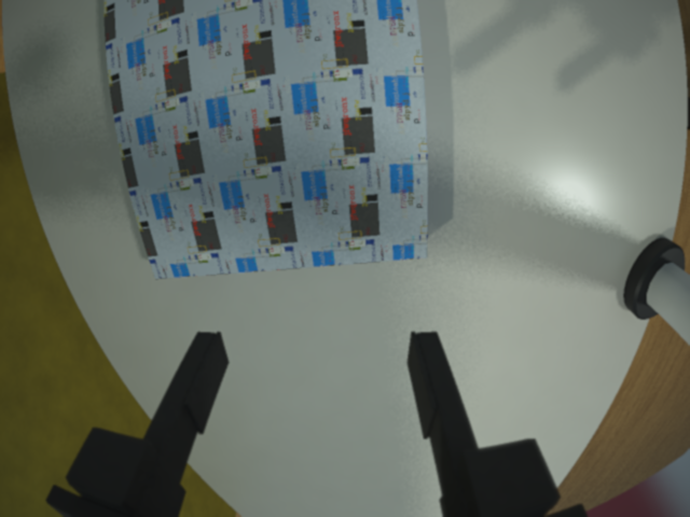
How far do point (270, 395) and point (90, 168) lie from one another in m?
0.26

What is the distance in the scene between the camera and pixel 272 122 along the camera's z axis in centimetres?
17.1

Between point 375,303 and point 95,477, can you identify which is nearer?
point 95,477

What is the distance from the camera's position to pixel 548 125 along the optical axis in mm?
193

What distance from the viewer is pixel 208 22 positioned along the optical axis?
0.14 meters

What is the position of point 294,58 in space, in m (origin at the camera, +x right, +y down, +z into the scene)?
(-0.027, -0.108, 0.156)

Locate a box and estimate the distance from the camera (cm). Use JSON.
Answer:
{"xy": [271, 131], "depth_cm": 17.4}

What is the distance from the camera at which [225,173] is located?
0.18 metres

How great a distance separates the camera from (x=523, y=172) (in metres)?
0.21

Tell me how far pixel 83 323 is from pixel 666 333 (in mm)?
2406

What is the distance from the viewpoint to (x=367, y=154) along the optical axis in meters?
0.18

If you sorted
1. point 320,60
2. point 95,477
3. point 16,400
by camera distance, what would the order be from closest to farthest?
1. point 95,477
2. point 320,60
3. point 16,400

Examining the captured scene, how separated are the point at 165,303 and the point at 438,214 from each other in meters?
0.23

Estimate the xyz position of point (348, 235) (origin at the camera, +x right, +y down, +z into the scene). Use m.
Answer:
(0.002, -0.014, 0.202)

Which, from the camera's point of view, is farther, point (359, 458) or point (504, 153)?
point (359, 458)

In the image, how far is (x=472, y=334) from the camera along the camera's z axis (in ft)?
0.89

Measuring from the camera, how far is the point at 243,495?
1.374 feet

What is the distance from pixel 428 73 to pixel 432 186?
0.247 ft
